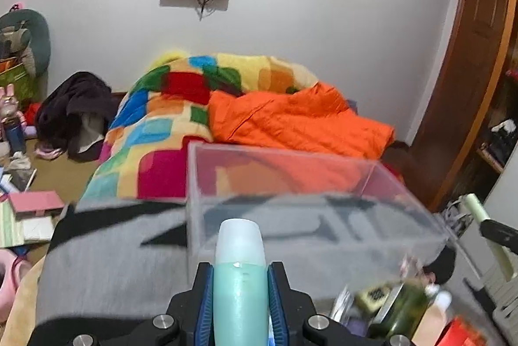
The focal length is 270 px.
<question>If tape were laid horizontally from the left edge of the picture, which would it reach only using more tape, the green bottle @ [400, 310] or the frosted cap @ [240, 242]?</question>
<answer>the green bottle</answer>
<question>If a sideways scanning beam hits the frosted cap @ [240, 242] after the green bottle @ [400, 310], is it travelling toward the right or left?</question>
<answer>left</answer>
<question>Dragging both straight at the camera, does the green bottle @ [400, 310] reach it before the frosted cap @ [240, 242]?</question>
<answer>no</answer>
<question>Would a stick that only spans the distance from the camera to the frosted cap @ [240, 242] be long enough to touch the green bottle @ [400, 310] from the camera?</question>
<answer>no</answer>
